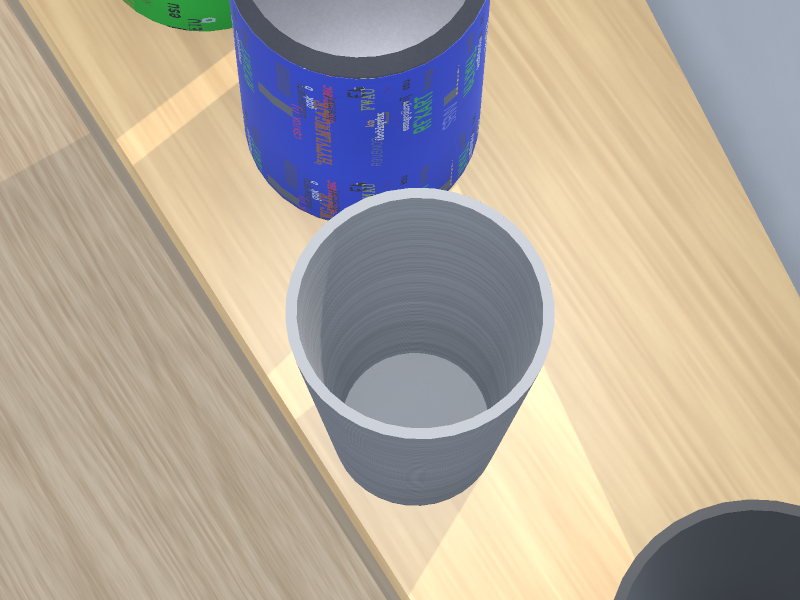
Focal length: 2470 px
Along the camera's viewing axis, the cup @ [418, 337] is 73.9 cm out.
The estimated depth of point [346, 131] from the camera is 70.1 cm.
The distance between the lens and point [313, 178] is 73.7 cm.
